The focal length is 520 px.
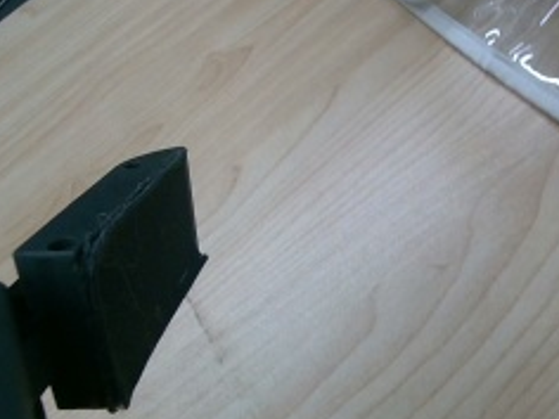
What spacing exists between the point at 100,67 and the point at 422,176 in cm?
22.3

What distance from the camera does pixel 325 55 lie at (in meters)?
0.271

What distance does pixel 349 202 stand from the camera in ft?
0.760

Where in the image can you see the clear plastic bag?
(555, 43)

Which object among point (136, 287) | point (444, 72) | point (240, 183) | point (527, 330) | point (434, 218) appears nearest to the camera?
point (136, 287)

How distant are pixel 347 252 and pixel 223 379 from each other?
0.074 meters

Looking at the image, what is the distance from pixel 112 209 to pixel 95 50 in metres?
0.300

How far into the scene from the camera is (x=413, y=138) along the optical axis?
231 mm

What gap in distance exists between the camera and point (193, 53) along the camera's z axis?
312mm

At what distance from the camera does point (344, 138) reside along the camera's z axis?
0.807 feet

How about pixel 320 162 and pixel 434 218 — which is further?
pixel 320 162

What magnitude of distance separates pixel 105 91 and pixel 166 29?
0.175 ft

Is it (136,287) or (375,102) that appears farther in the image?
(375,102)

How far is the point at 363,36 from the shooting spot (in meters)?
0.266

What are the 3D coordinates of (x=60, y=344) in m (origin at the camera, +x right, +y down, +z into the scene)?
(-0.029, 0.018, 0.076)

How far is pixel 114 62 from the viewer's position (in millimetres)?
337

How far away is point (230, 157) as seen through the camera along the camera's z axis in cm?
27.0

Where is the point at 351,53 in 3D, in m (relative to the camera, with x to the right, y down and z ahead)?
(0.038, -0.082, 0.264)
